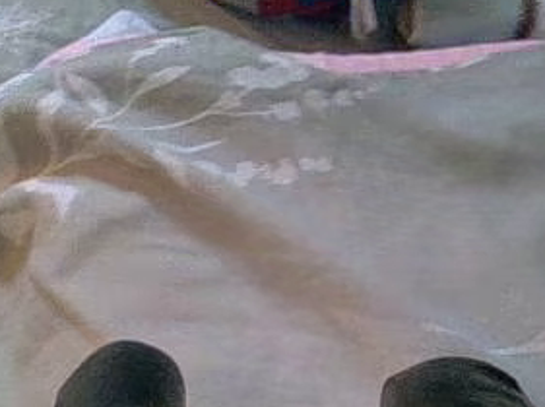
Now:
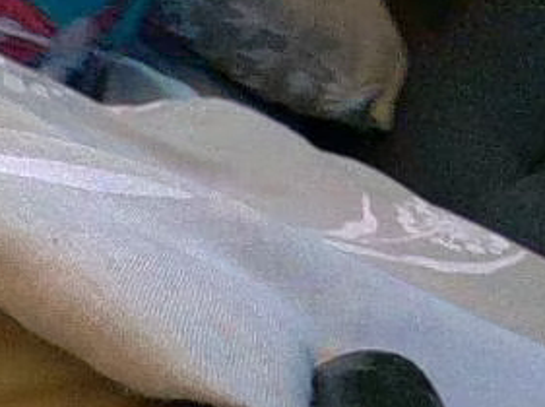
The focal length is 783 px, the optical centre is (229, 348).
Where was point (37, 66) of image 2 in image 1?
out of view
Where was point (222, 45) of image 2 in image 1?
out of view
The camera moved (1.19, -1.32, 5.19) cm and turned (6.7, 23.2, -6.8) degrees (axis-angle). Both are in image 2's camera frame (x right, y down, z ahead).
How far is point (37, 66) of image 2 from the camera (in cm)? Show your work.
In image 1: out of view, so can't triangulate
Estimated depth ≈ 49.4 cm
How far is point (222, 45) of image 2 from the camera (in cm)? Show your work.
In image 1: out of view, so can't triangulate
Estimated depth ≈ 72.2 cm
